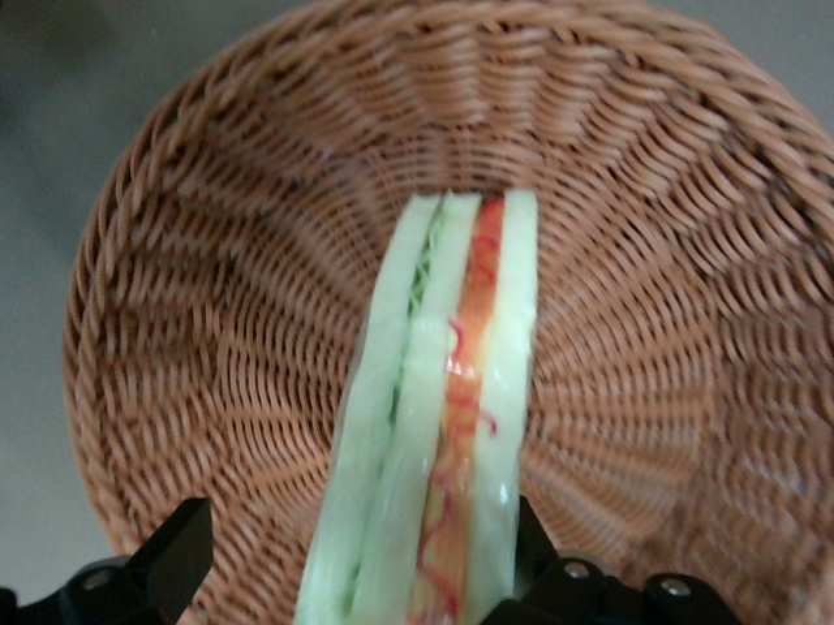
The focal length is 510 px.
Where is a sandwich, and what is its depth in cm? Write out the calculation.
Pixel: (437, 430)
Edges: (344, 402), (525, 416)
Size in the image = √((525 - 344)² + (416 - 402)²) = 182 px
Physical size ≈ 5.2 cm
Depth = focal length × physical size / size in the image = 510 × 5.2 / 182 = 14.6 cm
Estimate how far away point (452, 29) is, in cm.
15.3
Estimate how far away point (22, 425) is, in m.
0.262
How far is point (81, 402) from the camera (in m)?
0.191
